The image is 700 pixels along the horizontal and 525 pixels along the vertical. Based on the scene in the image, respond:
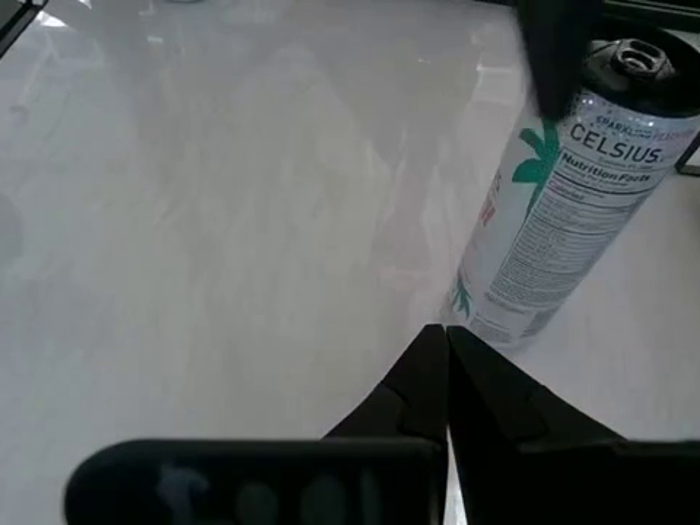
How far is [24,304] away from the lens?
26.0cm

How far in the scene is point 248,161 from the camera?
32.9 centimetres

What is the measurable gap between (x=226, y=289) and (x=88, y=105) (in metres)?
0.187

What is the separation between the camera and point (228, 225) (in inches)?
11.65

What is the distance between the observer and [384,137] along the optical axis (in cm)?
35.0

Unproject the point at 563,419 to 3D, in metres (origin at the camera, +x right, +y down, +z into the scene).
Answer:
(0.029, 0.021, 0.061)

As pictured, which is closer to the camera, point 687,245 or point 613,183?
point 613,183

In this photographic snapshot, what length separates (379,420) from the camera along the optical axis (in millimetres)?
63

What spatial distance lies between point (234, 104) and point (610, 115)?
28.9 cm

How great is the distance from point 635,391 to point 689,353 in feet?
0.161

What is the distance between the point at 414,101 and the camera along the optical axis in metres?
0.378

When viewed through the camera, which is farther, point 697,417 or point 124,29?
point 124,29

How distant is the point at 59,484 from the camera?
0.691 feet

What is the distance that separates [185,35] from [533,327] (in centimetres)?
36.4

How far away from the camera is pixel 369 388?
0.791 feet

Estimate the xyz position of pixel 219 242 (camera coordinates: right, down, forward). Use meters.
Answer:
(-0.076, -0.012, 0.288)

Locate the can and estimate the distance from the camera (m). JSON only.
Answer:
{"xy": [569, 190], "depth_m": 0.157}

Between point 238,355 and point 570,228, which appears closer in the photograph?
point 570,228
